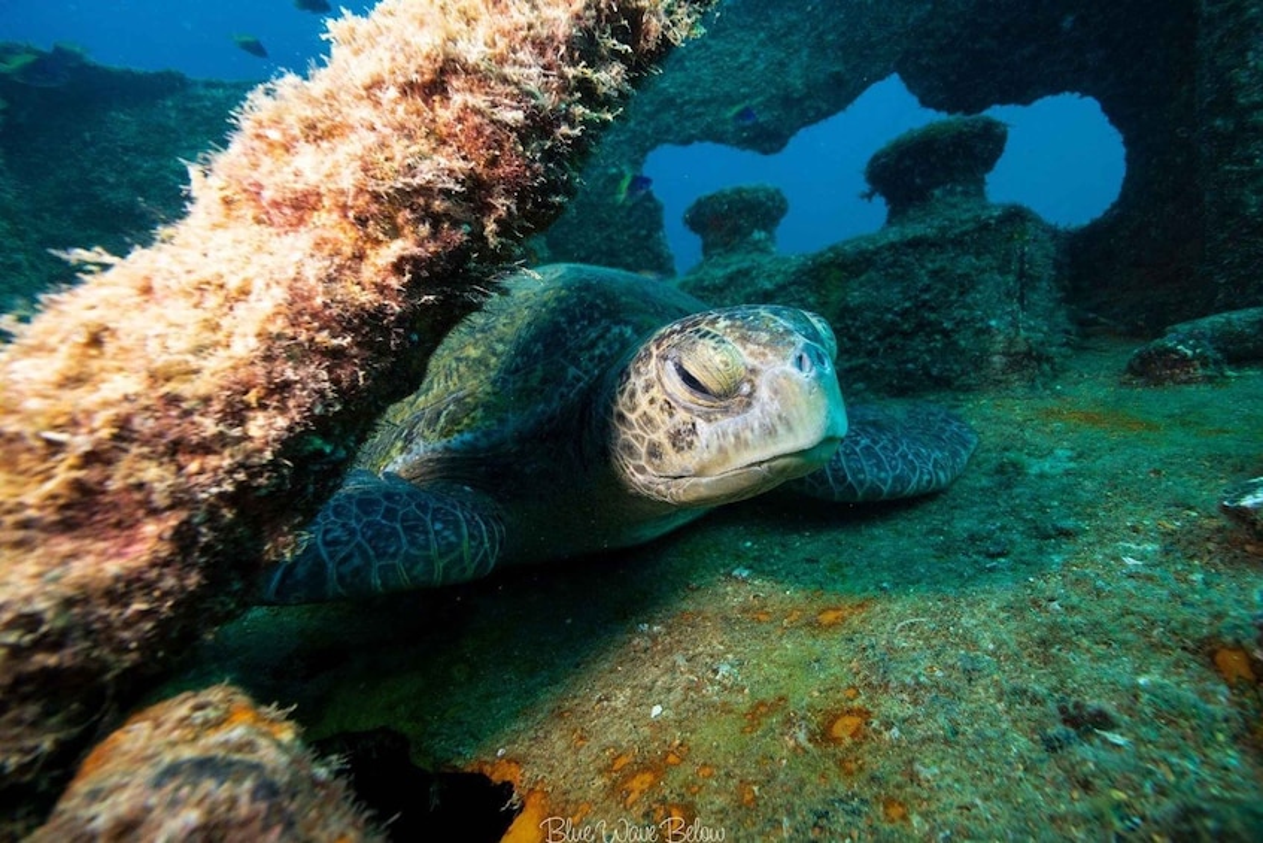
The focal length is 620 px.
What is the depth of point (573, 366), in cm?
58.1
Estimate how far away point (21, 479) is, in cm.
23.7
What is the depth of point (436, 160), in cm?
29.1
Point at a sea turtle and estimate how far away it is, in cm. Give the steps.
Pixel: (604, 437)
Edges: (270, 575), (950, 414)
Size in the image = √((950 - 270)² + (575 - 414)²) = 699 px
Real size ≈ 58.0 cm
Distance from the camera = focal length · real size / size in the image = 620 · 58.0 / 699 = 51.4 cm
